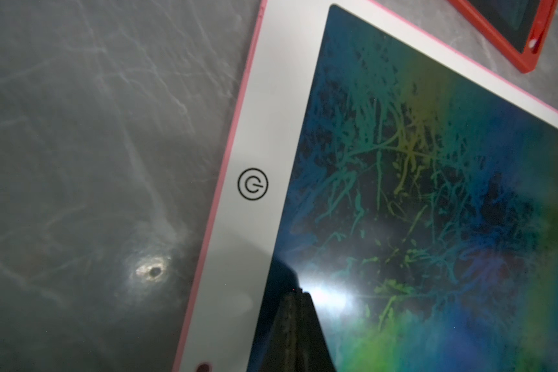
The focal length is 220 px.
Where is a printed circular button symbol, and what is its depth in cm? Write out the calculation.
Location: (253, 180)
Edge pixels: (237, 184), (267, 184)
Span in the image = 267 − 237 = 30 px
True span ≈ 1.2 cm
Distance from the camera = focal length × true span / span in the image = 220 × 1.2 / 30 = 8.8 cm
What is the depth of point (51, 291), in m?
0.076
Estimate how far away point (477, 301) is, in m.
0.135
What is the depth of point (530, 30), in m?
0.144
